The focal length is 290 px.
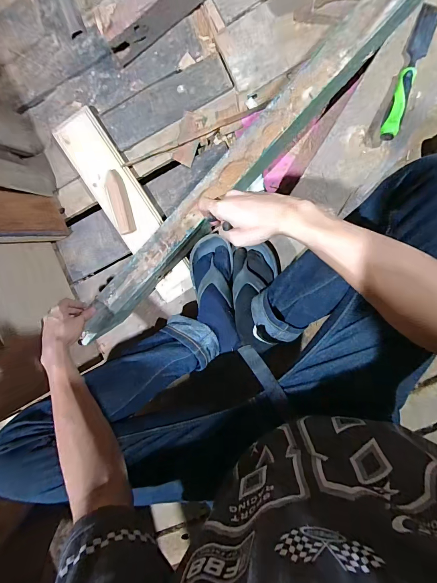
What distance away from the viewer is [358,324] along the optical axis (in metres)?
0.393

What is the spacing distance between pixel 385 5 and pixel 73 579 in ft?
2.784

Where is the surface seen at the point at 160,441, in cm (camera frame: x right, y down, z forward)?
(-9.3, 24.2, 46.2)

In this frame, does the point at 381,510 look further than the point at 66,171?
No

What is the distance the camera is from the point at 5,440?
17.40 inches

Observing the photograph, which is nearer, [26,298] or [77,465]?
[77,465]

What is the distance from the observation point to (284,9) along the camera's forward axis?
64.6 cm

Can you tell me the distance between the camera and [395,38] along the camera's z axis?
1.836 ft

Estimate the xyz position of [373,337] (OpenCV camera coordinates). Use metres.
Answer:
(0.210, 0.062, 0.389)

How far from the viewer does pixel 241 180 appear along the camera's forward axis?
53.5 centimetres

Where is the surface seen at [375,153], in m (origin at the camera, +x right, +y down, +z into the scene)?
(0.321, -0.282, 0.586)

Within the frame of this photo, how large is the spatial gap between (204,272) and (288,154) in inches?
13.55

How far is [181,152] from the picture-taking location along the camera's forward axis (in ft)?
2.257

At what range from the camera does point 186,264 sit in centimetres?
69.9

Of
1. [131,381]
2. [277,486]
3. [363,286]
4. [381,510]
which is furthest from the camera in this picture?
[131,381]

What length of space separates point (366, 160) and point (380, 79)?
151mm

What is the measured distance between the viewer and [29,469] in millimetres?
446

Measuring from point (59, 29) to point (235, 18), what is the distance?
0.426 meters

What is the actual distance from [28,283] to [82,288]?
0.441 ft

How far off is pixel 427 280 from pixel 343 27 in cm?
47.8

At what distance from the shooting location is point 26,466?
44.4 cm

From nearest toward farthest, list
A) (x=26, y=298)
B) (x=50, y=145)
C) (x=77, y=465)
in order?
(x=77, y=465), (x=26, y=298), (x=50, y=145)

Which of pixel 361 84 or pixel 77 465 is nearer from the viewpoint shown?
pixel 77 465
